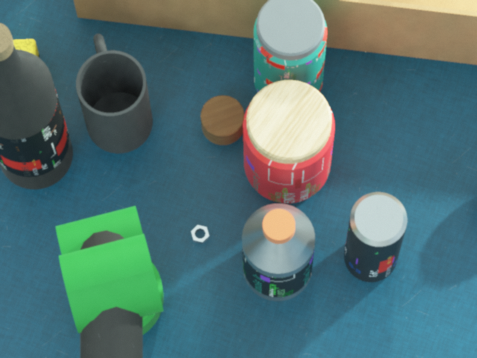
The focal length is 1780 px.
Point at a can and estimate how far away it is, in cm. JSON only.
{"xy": [375, 236], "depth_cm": 163.9}
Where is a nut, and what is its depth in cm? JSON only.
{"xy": [199, 229], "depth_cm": 177.8}
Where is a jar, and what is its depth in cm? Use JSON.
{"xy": [288, 141], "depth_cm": 167.4}
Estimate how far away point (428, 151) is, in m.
1.807
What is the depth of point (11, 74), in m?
1.571
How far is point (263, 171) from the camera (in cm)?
171.3
